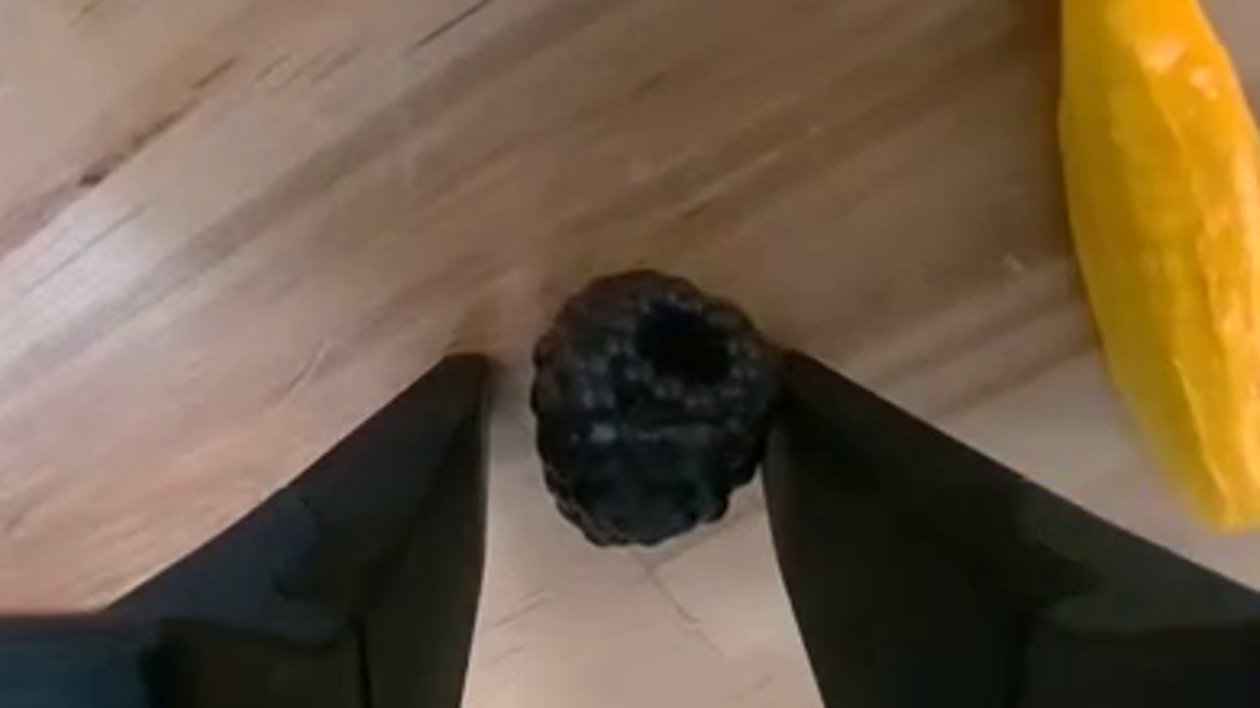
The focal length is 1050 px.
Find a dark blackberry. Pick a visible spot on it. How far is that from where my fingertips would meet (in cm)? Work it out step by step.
Where the fingertips would meet: pixel (644, 394), depth ≈ 10.9 cm
Dark blackberry: pixel (651, 402), depth ≈ 9.7 cm
Forward = object depth - fingertip depth = 9.7 - 10.9 = -1.2 cm
Right of the fingertips ≈ -0.1 cm
Down from the fingertips ≈ -0.1 cm
Straight-line distance = √(forward² + right² + down²) = √((-1.2)² + (-0.1)² + (-0.1)²) = 1.2 cm
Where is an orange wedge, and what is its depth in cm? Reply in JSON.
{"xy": [1180, 202], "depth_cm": 9.0}
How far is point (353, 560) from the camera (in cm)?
6.4
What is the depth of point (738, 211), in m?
0.104
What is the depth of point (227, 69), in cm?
9.9
